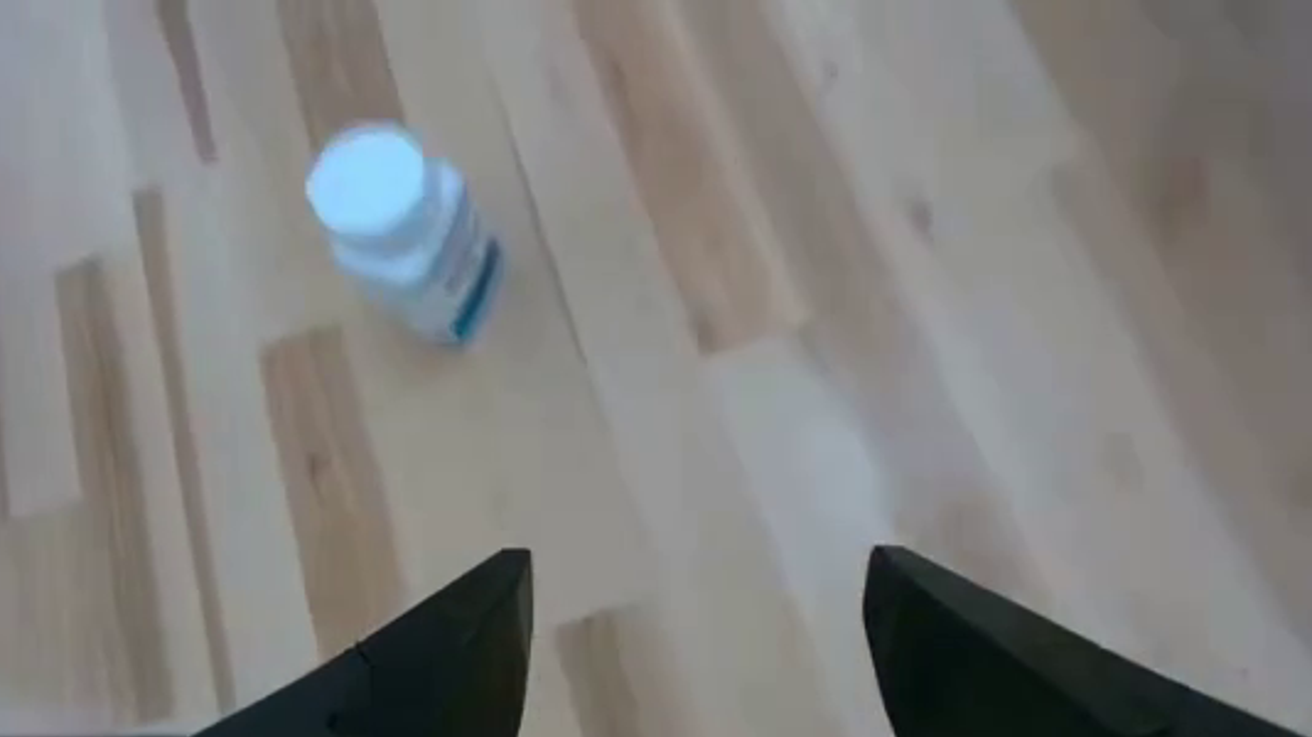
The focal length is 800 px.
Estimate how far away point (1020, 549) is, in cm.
28.3
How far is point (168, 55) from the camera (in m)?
0.39
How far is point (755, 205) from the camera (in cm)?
32.9
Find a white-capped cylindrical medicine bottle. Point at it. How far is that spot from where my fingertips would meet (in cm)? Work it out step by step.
Where the fingertips would meet: at (710, 587), depth ≈ 10.9 cm
White-capped cylindrical medicine bottle: at (413, 246), depth ≈ 26.8 cm
Ahead = object depth - fingertip depth = 26.8 - 10.9 = 15.9 cm
Right of the fingertips ≈ -8.5 cm
Down from the fingertips ≈ -8.8 cm
Total distance = √(ahead² + right² + down²) = √(15.9² + (-8.5)² + (-8.8)²) = 20.1 cm
